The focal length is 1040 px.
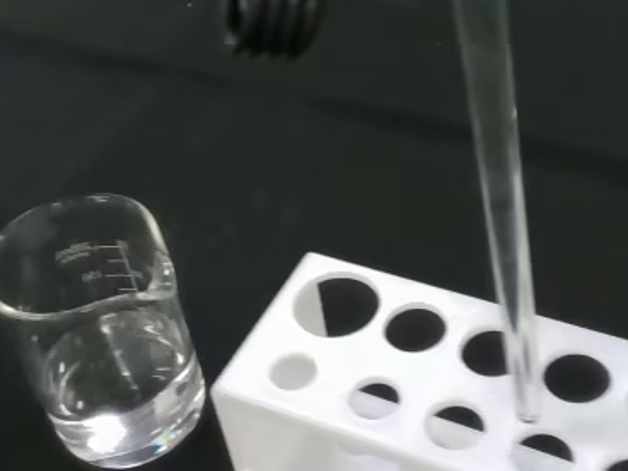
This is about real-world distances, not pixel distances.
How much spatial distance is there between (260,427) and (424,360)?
0.206 ft

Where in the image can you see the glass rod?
(504,191)

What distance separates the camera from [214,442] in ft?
1.460

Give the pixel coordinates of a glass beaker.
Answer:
(99, 331)

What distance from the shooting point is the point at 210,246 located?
0.533 meters

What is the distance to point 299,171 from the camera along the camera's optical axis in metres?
0.567

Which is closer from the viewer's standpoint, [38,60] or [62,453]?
[62,453]

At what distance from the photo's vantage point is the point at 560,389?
1.442 feet

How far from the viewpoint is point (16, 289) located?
0.414 m

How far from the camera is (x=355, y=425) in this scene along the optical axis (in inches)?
13.03

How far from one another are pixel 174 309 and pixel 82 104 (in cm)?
26.8

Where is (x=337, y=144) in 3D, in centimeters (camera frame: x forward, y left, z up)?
(58.0, -1.3, 5.1)

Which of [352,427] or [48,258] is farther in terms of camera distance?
[48,258]

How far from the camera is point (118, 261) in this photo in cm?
44.0

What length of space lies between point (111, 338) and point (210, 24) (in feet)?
1.109

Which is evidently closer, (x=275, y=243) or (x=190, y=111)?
(x=275, y=243)

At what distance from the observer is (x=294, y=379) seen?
36.2 cm

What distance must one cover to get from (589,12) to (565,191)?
0.165m

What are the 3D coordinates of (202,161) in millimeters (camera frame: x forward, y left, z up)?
(584, 62, 42)
